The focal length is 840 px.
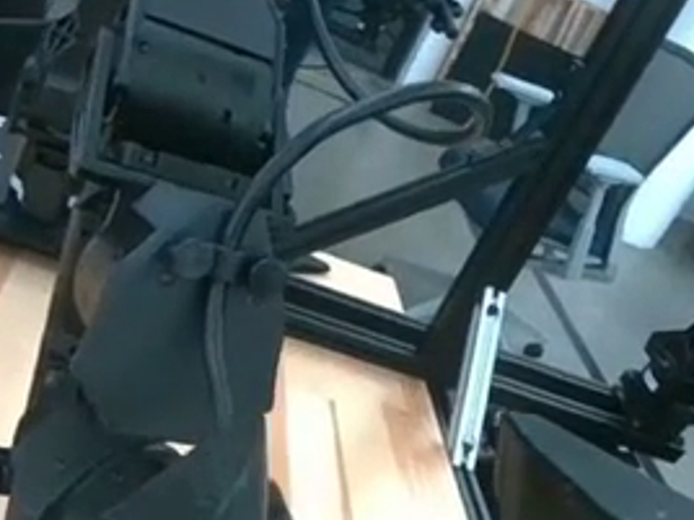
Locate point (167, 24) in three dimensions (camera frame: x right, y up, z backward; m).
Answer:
(-0.067, 0.087, -0.314)

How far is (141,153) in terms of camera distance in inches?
11.88

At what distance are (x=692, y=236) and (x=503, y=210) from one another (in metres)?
5.125

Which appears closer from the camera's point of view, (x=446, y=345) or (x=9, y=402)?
(x=9, y=402)

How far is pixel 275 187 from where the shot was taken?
0.268 m

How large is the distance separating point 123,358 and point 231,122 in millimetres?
108

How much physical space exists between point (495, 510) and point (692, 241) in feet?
17.051

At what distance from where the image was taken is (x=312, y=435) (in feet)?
2.009

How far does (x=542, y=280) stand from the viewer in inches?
146.81

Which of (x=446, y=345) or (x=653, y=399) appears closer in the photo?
(x=446, y=345)

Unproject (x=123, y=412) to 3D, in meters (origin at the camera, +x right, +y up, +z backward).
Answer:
(-0.068, -0.046, -0.249)

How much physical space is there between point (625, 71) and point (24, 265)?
1.572ft

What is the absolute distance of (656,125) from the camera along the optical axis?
2.603m

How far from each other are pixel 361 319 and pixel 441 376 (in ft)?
0.296

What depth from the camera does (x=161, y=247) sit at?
0.810 ft

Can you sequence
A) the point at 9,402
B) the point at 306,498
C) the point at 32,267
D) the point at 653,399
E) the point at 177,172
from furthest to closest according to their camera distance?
the point at 653,399, the point at 32,267, the point at 306,498, the point at 9,402, the point at 177,172

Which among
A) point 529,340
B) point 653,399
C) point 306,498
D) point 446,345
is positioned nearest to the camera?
point 306,498

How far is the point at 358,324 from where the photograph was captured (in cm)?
77.1

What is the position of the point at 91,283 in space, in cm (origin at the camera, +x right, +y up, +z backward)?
(-8.1, -0.8, -26.3)

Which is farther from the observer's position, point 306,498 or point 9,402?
point 306,498

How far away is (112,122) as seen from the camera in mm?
304

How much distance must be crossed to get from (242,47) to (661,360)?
2.068 feet

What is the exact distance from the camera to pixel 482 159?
66.7cm
